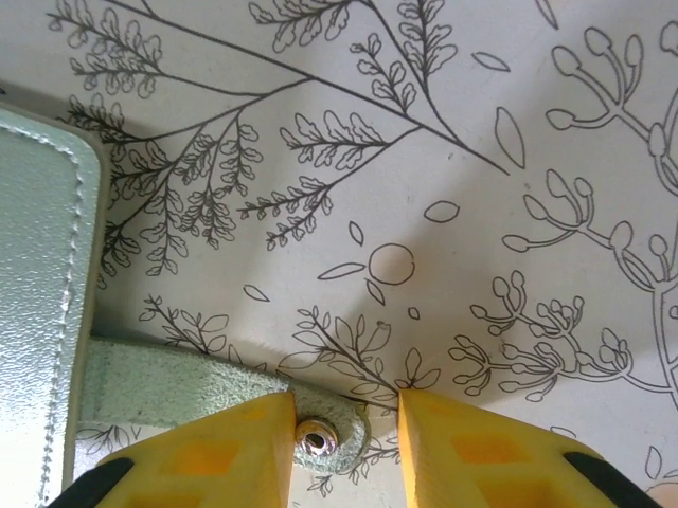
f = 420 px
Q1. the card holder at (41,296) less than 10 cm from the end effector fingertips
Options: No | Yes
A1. Yes

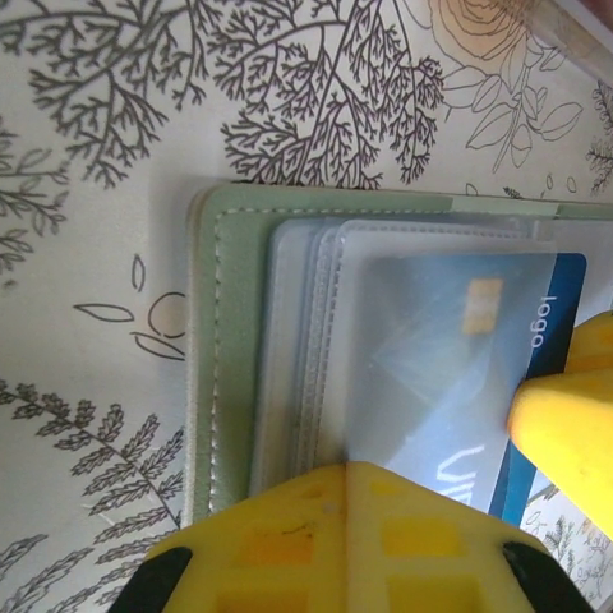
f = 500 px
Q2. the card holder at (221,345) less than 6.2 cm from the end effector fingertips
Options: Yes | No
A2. Yes

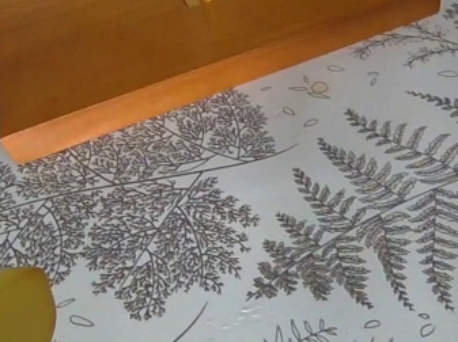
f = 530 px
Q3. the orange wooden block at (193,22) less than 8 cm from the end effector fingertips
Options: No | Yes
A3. No

